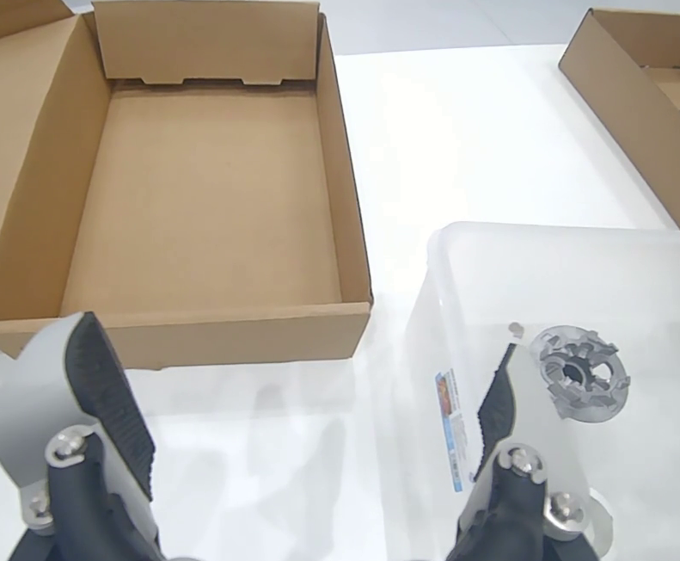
(1) the camera and the bin near (598,232) less than 600 millimetres apart?
Solution: Yes
(2) Distance of the surface at (235,206) from the lens?
Solution: 343 millimetres
(3) Estimate the distance that separates the surface at (591,234) and the hub near (579,379).
Solution: 83 millimetres
